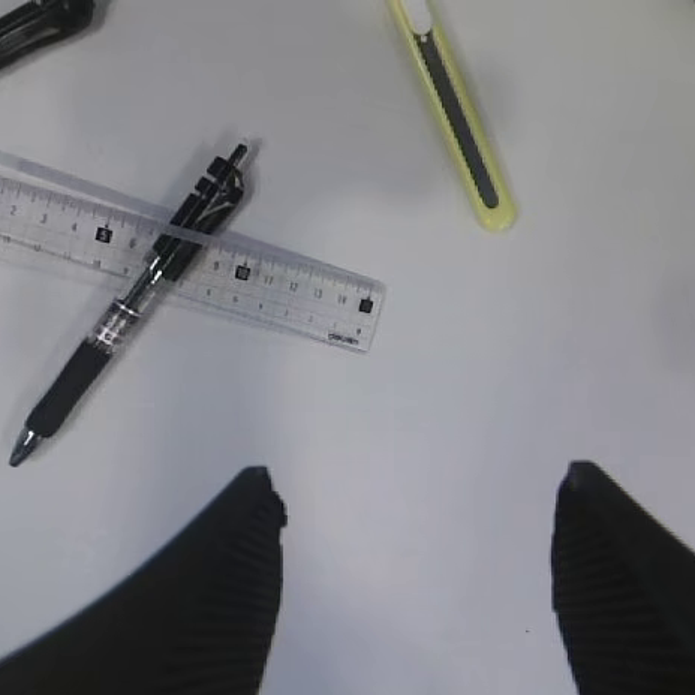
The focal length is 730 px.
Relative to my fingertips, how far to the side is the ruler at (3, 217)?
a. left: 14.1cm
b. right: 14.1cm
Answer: a. left: 14.1cm
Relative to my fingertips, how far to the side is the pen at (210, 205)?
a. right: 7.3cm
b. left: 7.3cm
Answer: b. left: 7.3cm
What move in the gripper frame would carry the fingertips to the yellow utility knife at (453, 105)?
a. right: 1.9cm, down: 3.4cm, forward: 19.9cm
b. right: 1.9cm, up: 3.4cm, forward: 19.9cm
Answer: b. right: 1.9cm, up: 3.4cm, forward: 19.9cm
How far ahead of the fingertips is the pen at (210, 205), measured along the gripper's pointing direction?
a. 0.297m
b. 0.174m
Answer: b. 0.174m
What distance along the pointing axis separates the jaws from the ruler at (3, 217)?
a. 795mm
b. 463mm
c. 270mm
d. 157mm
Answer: d. 157mm
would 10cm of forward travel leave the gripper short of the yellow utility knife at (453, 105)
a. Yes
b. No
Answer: a. Yes
